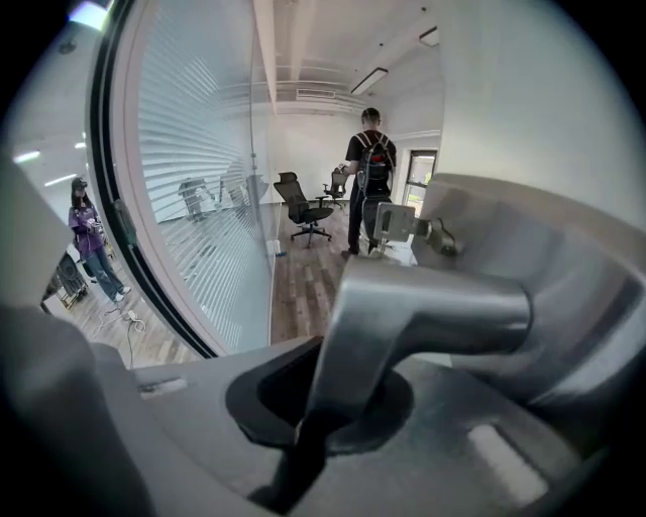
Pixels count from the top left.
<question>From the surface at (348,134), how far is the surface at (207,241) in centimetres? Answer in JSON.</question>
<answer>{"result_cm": 480}</answer>
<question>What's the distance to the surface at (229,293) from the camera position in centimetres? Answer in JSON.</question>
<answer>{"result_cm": 54}</answer>
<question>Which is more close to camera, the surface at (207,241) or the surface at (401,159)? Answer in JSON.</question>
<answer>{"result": "surface at (207,241)"}</answer>
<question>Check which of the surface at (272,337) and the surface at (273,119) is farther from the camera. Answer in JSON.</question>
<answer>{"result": "surface at (273,119)"}</answer>
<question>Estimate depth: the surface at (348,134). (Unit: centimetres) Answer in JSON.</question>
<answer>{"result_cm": 359}</answer>
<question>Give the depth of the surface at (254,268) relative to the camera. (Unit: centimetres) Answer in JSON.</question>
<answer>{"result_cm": 95}</answer>
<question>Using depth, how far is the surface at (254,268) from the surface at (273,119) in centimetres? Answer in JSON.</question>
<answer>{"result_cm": 434}</answer>
